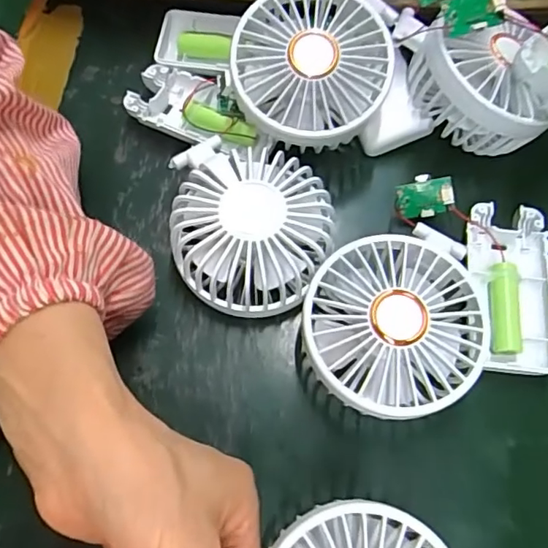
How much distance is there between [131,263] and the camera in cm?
25.2

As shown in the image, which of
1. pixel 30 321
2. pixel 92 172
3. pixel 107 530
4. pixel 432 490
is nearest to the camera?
pixel 107 530

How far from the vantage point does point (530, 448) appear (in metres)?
0.28

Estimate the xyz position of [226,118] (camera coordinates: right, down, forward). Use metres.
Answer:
(-0.028, -0.093, 0.325)

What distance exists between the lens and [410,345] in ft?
0.81

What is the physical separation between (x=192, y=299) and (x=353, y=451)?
0.386 feet

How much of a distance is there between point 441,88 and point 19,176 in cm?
21.8

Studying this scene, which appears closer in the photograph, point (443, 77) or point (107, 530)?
point (107, 530)

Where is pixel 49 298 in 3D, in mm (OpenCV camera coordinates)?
(-90, 10, 218)

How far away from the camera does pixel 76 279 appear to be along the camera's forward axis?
22.8cm

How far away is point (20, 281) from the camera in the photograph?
21.9cm

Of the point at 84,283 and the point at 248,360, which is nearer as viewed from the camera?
the point at 84,283

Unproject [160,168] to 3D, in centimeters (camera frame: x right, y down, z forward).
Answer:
(-6.9, -6.4, 33.0)

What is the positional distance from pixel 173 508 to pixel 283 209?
14.5 centimetres

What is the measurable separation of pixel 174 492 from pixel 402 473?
0.13 m

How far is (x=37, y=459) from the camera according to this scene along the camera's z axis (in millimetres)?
202

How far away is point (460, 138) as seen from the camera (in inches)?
12.08

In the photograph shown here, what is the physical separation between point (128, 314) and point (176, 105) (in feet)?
0.50

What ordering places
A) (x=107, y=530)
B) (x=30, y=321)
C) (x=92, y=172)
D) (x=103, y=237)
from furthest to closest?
(x=92, y=172) → (x=103, y=237) → (x=30, y=321) → (x=107, y=530)

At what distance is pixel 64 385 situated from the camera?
0.20m

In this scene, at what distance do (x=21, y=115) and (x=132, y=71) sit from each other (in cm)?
10.9

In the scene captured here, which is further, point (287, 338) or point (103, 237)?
point (287, 338)

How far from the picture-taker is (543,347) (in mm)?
283
